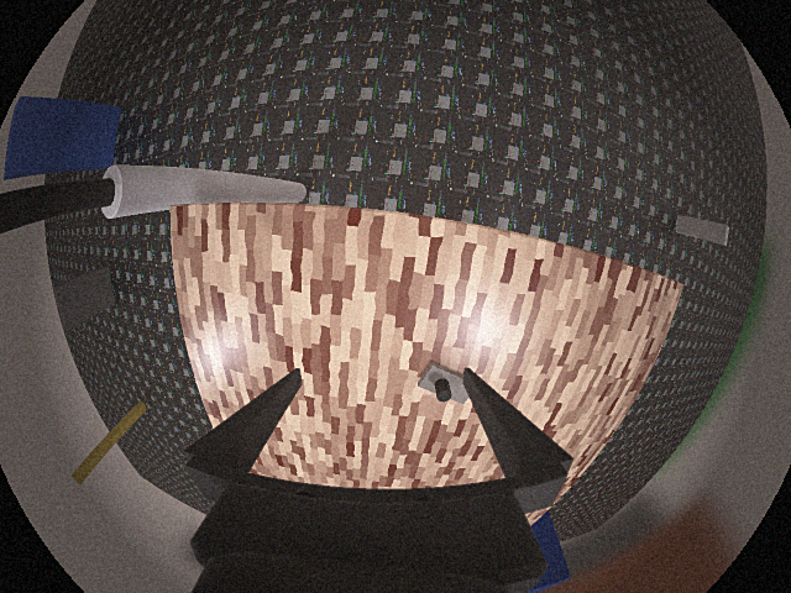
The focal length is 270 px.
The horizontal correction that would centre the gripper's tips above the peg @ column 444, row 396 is 12.8 centimeters.
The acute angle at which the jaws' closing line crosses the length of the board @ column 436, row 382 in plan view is 29°.
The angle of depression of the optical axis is 71°.
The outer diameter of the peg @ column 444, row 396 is 1.8 centimeters.
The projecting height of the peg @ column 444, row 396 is 2.4 centimeters.
